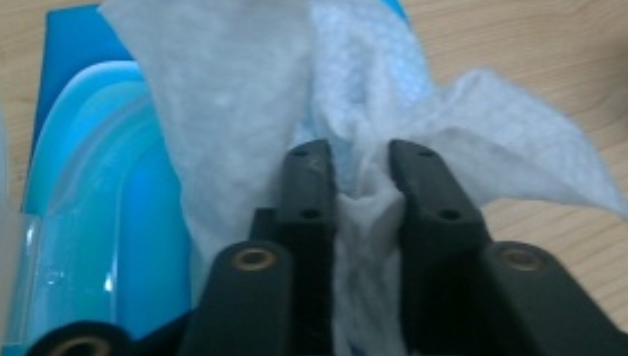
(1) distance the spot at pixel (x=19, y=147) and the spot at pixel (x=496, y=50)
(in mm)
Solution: 215
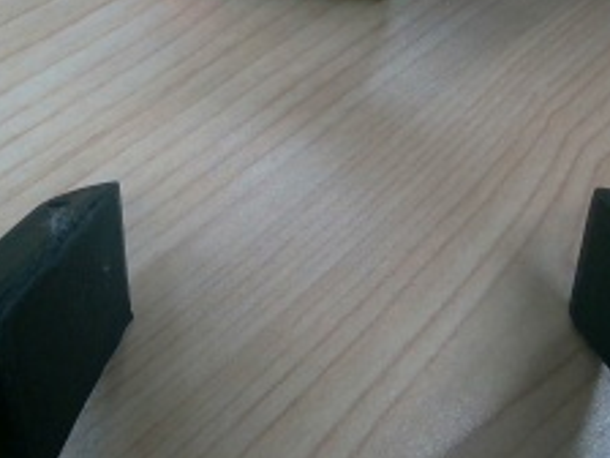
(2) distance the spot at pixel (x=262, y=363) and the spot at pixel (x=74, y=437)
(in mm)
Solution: 31
